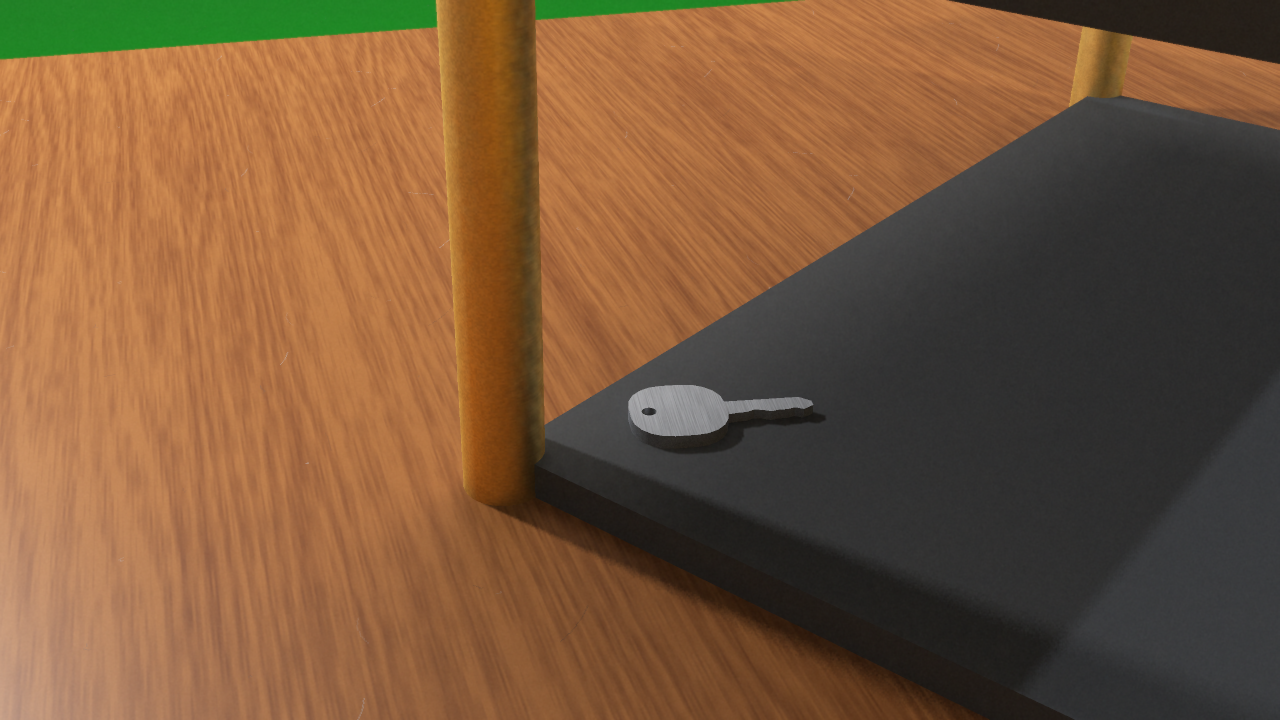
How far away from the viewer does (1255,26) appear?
0.690 feet

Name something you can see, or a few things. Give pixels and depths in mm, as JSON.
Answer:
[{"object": "key", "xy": [699, 414], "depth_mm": 375}]

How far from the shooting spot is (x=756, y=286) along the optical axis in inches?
18.72

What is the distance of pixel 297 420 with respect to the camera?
1.299ft

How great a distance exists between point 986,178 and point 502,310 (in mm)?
269

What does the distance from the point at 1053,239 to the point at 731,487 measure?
19.7 centimetres

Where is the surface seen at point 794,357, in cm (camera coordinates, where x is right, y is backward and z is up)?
(4.5, -41.1, 0.1)

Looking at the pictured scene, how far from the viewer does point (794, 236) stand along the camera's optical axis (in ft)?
1.681

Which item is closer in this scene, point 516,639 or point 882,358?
point 516,639

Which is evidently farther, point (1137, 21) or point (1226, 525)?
point (1226, 525)

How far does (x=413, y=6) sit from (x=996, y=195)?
13.023 ft

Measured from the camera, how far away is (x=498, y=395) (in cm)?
34.5

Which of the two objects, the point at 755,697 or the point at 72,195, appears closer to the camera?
the point at 755,697

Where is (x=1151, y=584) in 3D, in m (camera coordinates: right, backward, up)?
(0.116, -0.320, -0.051)

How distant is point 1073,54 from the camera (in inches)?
28.23

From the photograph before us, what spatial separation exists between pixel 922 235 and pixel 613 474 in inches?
7.28

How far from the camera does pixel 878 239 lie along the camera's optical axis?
48.6cm

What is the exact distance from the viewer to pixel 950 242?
484 millimetres
